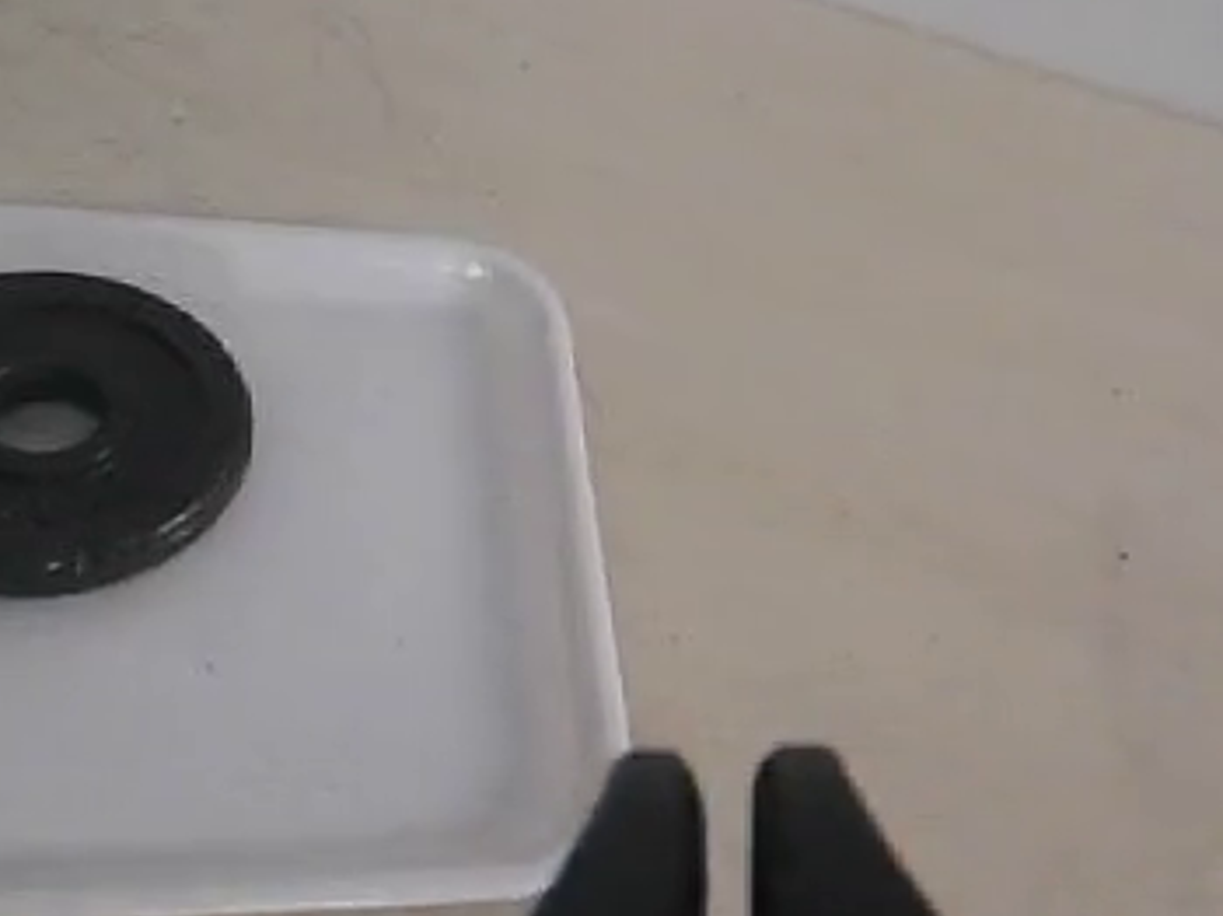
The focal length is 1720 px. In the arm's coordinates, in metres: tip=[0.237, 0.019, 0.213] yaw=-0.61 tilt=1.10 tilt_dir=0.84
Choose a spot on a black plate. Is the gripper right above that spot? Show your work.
Black plate: pixel (33, 428)
Where the gripper would land: below the picture
Gap right in the picture ≈ -0.110 m
Gap up in the picture ≈ 0.208 m
Picture right, in the arm's axes = (cos(yaw), sin(yaw)) = (cos(-0.61), sin(-0.61)) = (0.820, -0.573)
Picture up, in the arm's axes = (-sin(yaw), cos(yaw)) = (0.573, 0.820)
Move = gap right × picture right + gap up × picture up = -0.110 × (0.820, -0.573) + 0.208 × (0.573, 0.820) = (0.029, 0.234) m
Target = tip + move = (0.237, 0.019) + (0.029, 0.234) = (0.266, 0.253) m
Length of the move = √(0.029² + 0.234²) = 0.236 m
Lined up (within 0.02 m)? 0.236 ≥ 0.02, so no
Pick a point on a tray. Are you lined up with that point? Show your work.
Tray: pixel (403, 690)
Where the gripper would land: below the picture
Gap right in the picture ≈ -0.017 m
Gap up in the picture ≈ 0.154 m
Picture right, in the arm's axes = (cos(yaw), sin(yaw)) = (cos(-0.61), sin(-0.61)) = (0.820, -0.573)
Picture up, in the arm's axes = (-sin(yaw), cos(yaw)) = (0.573, 0.820)
Move = gap right × picture right + gap up × picture up = -0.017 × (0.820, -0.573) + 0.154 × (0.573, 0.820) = (0.074, 0.136) m
Target = tip + move = (0.237, 0.019) + (0.074, 0.136) = (0.311, 0.155) m
Length of the move = √(0.074² + 0.136²) = 0.155 m
Lined up (within 0.02 m)? 0.155 ≥ 0.02, so no
